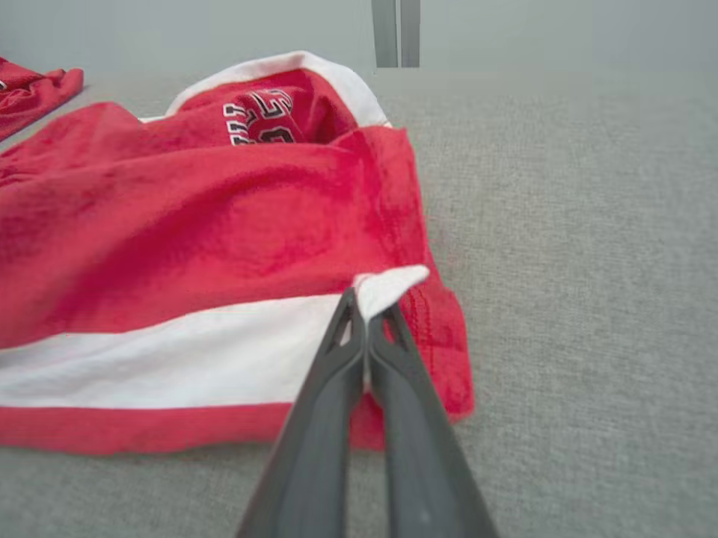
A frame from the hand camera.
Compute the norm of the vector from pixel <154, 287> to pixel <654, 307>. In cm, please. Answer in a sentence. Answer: Pixel <154, 287> and pixel <654, 307> sit about 19.3 centimetres from each other.
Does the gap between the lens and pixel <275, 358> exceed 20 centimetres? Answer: No.
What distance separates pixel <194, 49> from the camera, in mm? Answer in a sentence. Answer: The camera is separated from pixel <194, 49> by 708 millimetres.
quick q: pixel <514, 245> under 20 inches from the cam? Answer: Yes.
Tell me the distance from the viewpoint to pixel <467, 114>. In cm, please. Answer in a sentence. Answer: The estimated depth of pixel <467, 114> from the camera is 25.4 centimetres.
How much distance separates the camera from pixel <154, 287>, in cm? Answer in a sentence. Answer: The z-distance from the camera to pixel <154, 287> is 13.7 centimetres.
